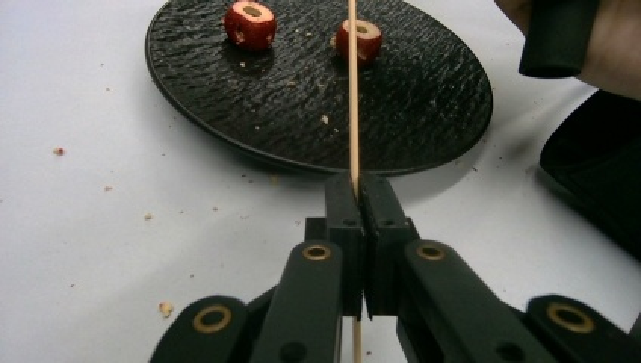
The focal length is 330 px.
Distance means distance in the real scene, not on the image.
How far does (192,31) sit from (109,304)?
15.7cm

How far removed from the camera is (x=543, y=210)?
0.178 m

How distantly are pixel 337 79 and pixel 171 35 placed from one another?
0.326 feet

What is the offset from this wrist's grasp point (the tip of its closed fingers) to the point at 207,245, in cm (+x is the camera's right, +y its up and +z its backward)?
(-5.6, -1.9, -2.0)

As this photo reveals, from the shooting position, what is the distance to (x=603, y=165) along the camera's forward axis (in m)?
0.156

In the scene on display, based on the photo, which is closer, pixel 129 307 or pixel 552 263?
pixel 129 307

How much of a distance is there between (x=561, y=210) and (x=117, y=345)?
21.6 cm

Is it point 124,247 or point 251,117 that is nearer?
point 124,247

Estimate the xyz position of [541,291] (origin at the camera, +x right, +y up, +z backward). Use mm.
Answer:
(99, -49, -146)

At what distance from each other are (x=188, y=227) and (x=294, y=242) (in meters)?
0.045

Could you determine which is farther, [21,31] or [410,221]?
[21,31]

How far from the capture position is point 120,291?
0.385ft

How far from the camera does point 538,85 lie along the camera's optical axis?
265 millimetres

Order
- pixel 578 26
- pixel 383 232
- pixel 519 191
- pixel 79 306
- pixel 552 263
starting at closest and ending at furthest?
1. pixel 383 232
2. pixel 79 306
3. pixel 578 26
4. pixel 552 263
5. pixel 519 191

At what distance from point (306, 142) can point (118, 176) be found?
0.086 meters

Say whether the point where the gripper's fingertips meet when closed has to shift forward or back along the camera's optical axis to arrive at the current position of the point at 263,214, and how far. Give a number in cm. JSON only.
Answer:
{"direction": "forward", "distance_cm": 3.4}

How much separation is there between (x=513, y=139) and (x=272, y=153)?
0.539 ft

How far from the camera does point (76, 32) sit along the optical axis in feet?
0.673

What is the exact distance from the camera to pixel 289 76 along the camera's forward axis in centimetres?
19.8

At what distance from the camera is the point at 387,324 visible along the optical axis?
0.117m

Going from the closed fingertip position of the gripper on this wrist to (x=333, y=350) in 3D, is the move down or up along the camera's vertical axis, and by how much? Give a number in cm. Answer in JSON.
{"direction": "down", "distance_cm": 1.7}

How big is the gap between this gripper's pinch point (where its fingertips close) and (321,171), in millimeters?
29

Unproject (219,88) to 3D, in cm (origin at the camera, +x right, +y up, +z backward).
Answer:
(-5.3, 4.9, -17.3)

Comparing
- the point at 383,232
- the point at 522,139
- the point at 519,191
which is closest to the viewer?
the point at 383,232

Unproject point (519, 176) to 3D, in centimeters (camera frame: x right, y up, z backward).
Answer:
(11.7, 0.3, -19.2)

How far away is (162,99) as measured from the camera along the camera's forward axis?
0.181m

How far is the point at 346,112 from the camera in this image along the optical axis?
0.185m
